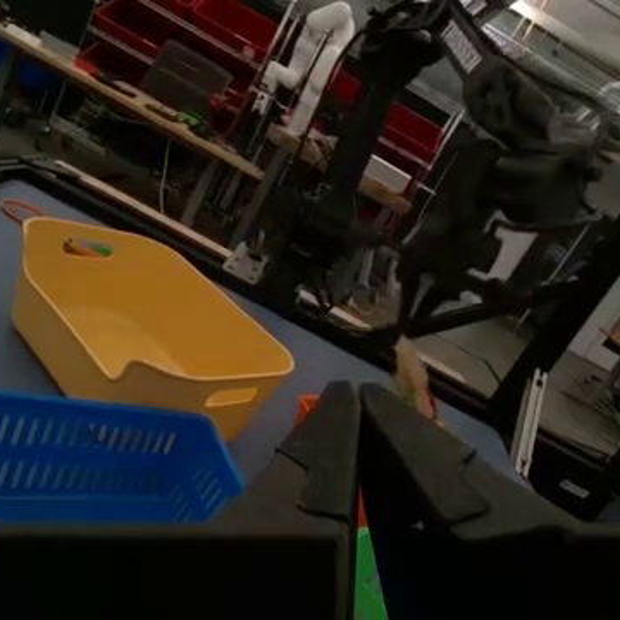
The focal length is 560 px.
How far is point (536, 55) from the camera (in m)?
4.360
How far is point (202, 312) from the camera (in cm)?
48.5
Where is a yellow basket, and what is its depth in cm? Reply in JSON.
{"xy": [140, 336], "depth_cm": 50.5}
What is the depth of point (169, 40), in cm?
347.4
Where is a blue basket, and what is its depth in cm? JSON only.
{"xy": [24, 458], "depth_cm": 29.1}
